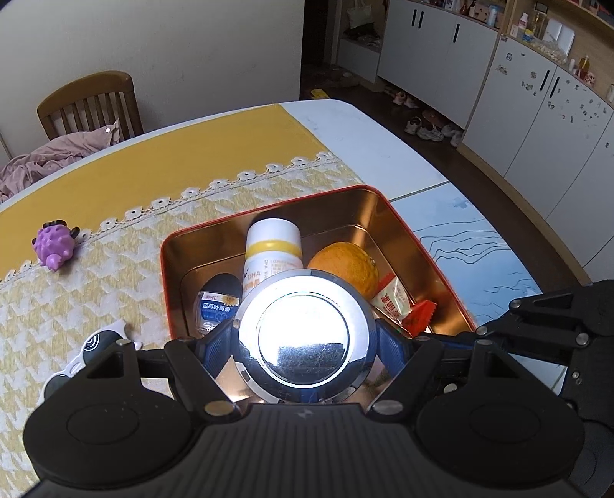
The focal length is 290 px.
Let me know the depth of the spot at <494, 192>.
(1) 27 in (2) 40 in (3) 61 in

(3)

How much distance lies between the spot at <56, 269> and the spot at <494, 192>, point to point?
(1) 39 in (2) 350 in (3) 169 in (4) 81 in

(4)

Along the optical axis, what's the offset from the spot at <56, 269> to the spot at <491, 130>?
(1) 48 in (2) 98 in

(1)

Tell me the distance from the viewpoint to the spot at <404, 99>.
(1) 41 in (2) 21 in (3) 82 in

(3)

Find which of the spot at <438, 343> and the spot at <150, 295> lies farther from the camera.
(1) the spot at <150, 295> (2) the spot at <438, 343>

(1)

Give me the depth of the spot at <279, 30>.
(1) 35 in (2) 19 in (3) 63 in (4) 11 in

(1)

